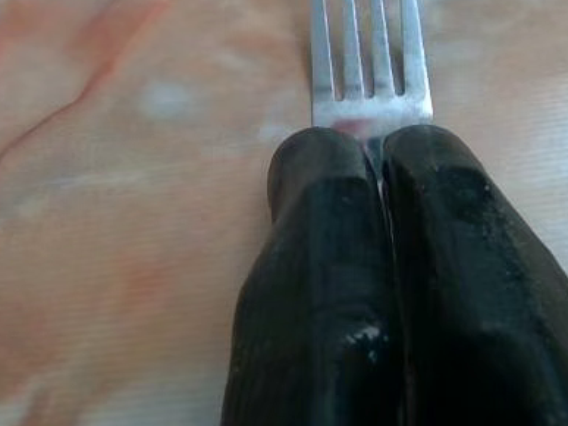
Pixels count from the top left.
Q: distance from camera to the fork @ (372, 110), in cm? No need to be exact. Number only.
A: 11
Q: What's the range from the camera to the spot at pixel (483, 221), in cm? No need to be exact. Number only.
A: 8
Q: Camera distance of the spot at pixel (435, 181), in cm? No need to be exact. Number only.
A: 9
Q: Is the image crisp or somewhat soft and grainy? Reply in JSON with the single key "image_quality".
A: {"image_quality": "somewhat soft and grainy"}
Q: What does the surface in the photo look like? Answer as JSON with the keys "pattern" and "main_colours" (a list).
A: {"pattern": "marble-like", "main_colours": ["beige", "pinkish orange", "white"]}
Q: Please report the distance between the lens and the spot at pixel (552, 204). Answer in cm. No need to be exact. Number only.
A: 8
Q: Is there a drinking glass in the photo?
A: No, there is no drinking glass in view.
